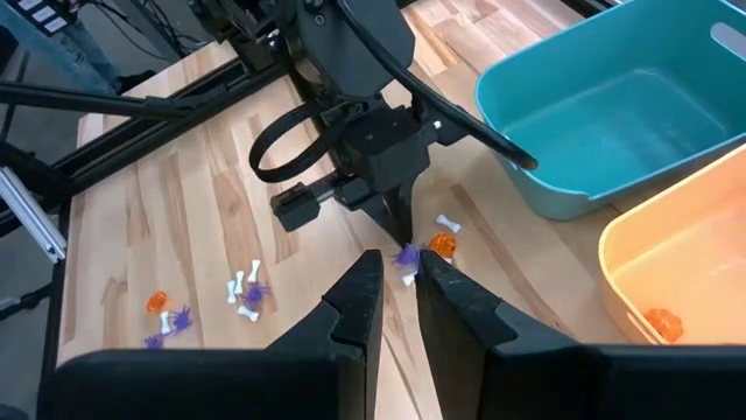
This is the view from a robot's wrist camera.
The side offset from the fingertips to the orange bin at (671, 246) works out to 0.224 meters right.
The distance from the fingertips to the teal bin at (618, 99) is 0.367 meters.
The gap from the gripper tips to the white bone at (451, 225) is around 0.259 meters.
Depth-wise, along the approach, the orange bin at (671, 246) lies in front of the fingers by 0.166 meters.
